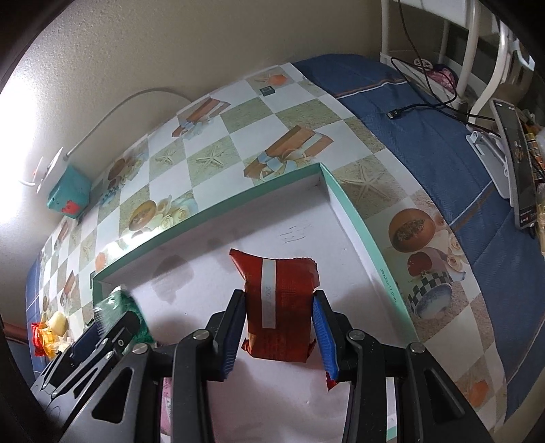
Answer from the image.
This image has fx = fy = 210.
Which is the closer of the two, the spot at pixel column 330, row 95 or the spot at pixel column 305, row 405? The spot at pixel column 305, row 405.
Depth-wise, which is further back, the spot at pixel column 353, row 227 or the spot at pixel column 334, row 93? The spot at pixel column 334, row 93.
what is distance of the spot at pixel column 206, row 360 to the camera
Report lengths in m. Approx. 0.066 m.
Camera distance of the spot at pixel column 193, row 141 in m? Approx. 0.256 m.
